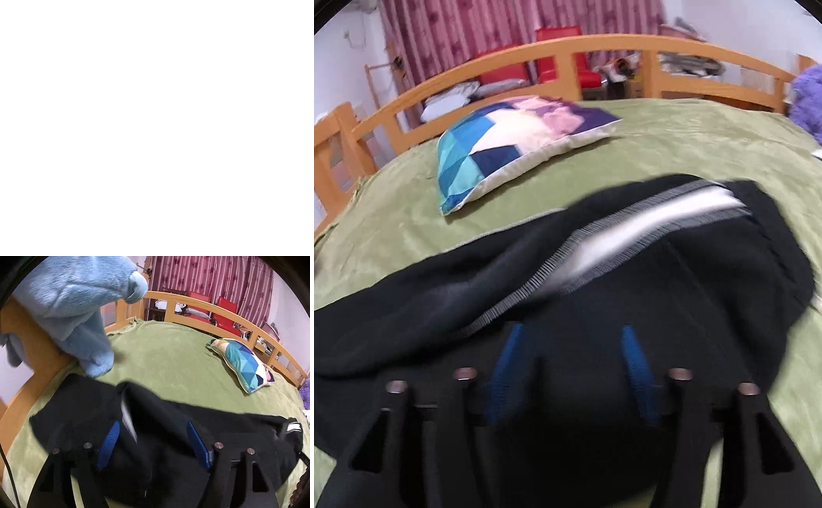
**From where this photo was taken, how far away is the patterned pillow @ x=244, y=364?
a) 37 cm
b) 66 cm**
a

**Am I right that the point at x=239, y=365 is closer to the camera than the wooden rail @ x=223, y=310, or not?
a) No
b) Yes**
b

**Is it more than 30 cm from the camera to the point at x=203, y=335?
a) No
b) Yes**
b

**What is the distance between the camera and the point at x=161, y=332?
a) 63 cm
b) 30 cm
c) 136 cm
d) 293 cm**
a

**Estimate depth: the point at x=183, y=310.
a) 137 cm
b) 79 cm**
a

